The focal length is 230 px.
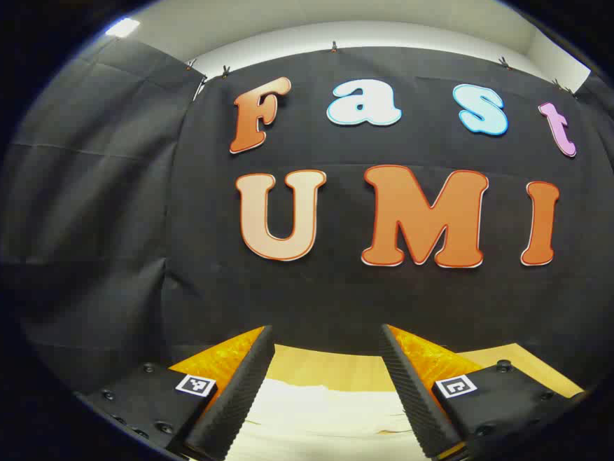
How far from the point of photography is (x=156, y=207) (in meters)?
0.735

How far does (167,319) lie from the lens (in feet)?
2.411

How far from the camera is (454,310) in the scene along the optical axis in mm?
532

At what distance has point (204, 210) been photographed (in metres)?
0.796

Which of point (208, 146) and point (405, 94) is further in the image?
point (208, 146)

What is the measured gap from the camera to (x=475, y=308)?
0.505m

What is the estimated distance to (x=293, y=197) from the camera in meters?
0.682

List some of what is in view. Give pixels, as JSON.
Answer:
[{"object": "pale trousers", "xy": [321, 413]}]

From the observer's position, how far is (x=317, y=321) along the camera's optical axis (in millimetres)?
695

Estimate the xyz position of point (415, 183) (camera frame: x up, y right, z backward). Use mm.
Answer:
(147, 292, -543)

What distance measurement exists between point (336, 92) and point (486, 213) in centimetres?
64.8

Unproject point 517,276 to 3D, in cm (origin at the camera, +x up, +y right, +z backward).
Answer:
(-16.2, 64.1, -44.3)

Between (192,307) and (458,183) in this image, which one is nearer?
(458,183)

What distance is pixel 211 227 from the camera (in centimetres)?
80.2

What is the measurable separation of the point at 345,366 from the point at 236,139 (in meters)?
1.001

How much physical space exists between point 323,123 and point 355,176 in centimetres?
23.4

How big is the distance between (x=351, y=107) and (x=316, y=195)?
0.348 m
